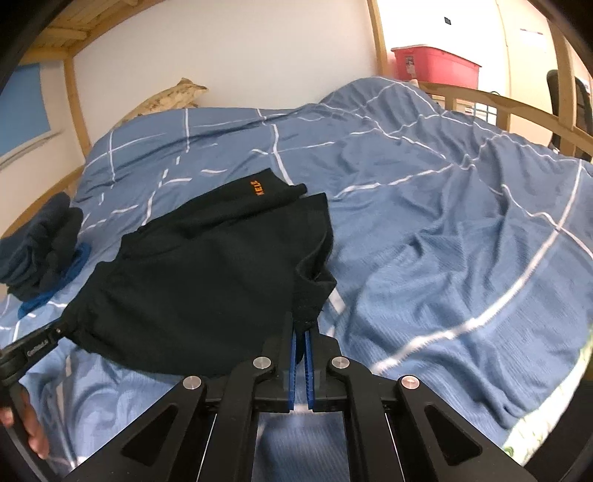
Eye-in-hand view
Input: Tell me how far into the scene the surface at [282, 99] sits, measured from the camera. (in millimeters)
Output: It's 1031 millimeters away.
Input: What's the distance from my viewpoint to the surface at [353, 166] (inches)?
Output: That's 15.2 inches.
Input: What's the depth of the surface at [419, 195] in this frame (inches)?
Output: Roughly 10.9 inches.
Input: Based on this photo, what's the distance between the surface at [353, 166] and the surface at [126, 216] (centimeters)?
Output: They're about 50.1 centimeters apart.
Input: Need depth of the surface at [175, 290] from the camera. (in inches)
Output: Close to 8.0 inches.
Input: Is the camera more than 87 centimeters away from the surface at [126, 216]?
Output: Nope.
